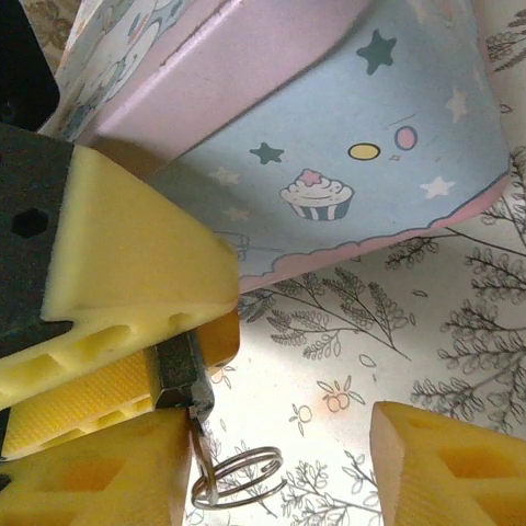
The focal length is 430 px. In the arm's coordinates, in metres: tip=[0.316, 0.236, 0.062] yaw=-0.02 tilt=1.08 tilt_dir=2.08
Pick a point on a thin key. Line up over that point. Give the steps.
Thin key: pixel (196, 435)
Going straight down, the gripper lands at: (393, 431)
Offset right in the picture ~ -0.012 m
Offset up in the picture ~ -0.001 m
Picture right, in the arm's axes = (cos(yaw), sin(yaw)) = (cos(-0.02), sin(-0.02)) = (1.000, -0.020)
Picture up, in the arm's axes = (-sin(yaw), cos(yaw)) = (0.020, 1.000)
Move = offset right * picture right + offset up * picture up = -0.012 * (1.000, -0.020) + (-0.001) * (0.020, 1.000) = (-0.012, -0.001) m
Target = tip + move = (0.316, 0.236) + (-0.012, -0.001) = (0.304, 0.235) m
Distance to move = sqrt((-0.012)**2 + (-0.001)**2) = 0.012 m
Lined up before moving (within 0.02 m)? 0.012 < 0.02, so yes
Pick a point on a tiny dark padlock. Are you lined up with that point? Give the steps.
Tiny dark padlock: pixel (176, 373)
Going straight down, the gripper lands at: (393, 431)
Offset right in the picture ~ -0.005 m
Offset up in the picture ~ 0.010 m
Picture right, in the arm's axes = (cos(yaw), sin(yaw)) = (cos(-0.02), sin(-0.02)) = (1.000, -0.020)
Picture up, in the arm's axes = (-sin(yaw), cos(yaw)) = (0.020, 1.000)
Move = offset right * picture right + offset up * picture up = -0.005 * (1.000, -0.020) + 0.010 * (0.020, 1.000) = (-0.005, 0.010) m
Target = tip + move = (0.316, 0.236) + (-0.005, 0.010) = (0.311, 0.246) m
Distance to move = sqrt((-0.005)**2 + 0.010**2) = 0.011 m
Lined up (within 0.02 m)? 0.011 < 0.02, so yes
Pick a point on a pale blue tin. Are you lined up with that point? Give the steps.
Pale blue tin: pixel (361, 141)
Going straight down, the gripper lands at: (393, 431)
Offset right in the picture ~ 0.035 m (measured parallel to the ground, though from here the point appears left of the landing spot)
Offset up in the picture ~ 0.050 m
Picture right, in the arm's axes = (cos(yaw), sin(yaw)) = (cos(-0.02), sin(-0.02)) = (1.000, -0.020)
Picture up, in the arm's axes = (-sin(yaw), cos(yaw)) = (0.020, 1.000)
Move = offset right * picture right + offset up * picture up = 0.035 * (1.000, -0.020) + 0.050 * (0.020, 1.000) = (0.036, 0.049) m
Target = tip + move = (0.316, 0.236) + (0.036, 0.049) = (0.352, 0.285) m
Distance to move = sqrt(0.036**2 + 0.049**2) = 0.061 m
Lined up (within 0.02 m)? 0.061 >= 0.02, so no
